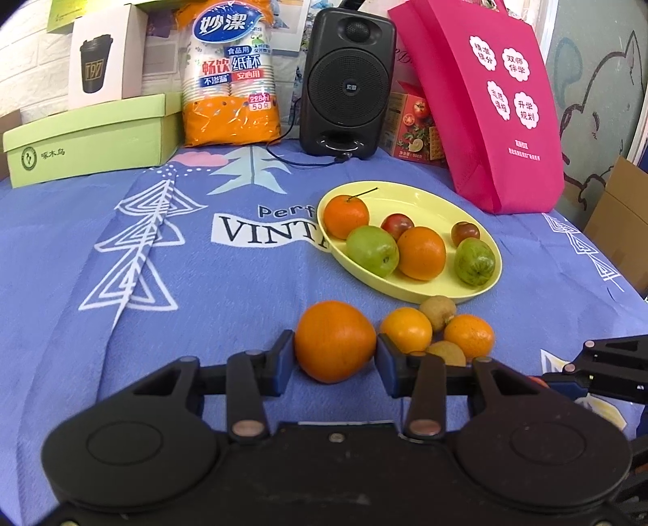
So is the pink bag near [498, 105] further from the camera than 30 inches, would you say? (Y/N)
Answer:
N
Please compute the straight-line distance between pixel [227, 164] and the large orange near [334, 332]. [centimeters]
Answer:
32.0 centimeters
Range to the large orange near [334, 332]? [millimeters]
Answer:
135 millimeters
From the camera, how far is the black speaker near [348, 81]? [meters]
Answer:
0.373 meters
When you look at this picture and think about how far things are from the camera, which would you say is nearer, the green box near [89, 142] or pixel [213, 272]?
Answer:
pixel [213, 272]
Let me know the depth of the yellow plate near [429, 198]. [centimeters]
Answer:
35.4 centimeters
